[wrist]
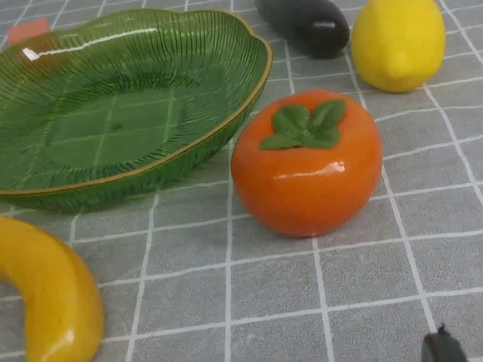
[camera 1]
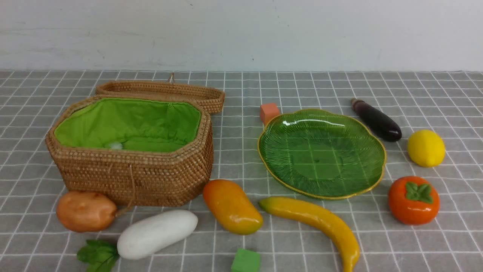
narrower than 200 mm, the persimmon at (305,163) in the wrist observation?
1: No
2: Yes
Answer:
2
